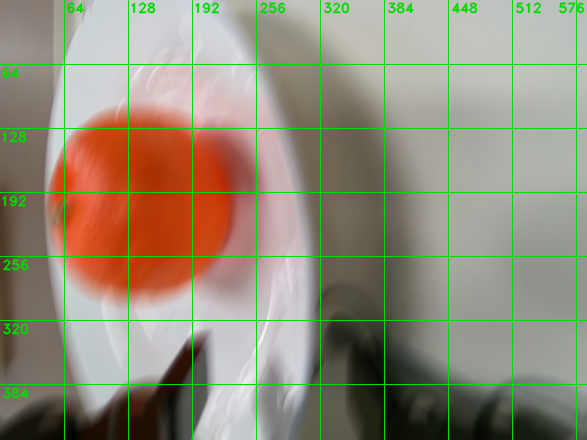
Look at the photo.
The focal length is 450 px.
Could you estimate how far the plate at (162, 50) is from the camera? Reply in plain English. The depth is 17.8 cm.
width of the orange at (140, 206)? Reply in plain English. 6.2 cm
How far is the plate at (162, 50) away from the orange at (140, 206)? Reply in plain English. I get 7.0 cm.
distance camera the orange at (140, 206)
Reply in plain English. Roughly 14.6 cm.
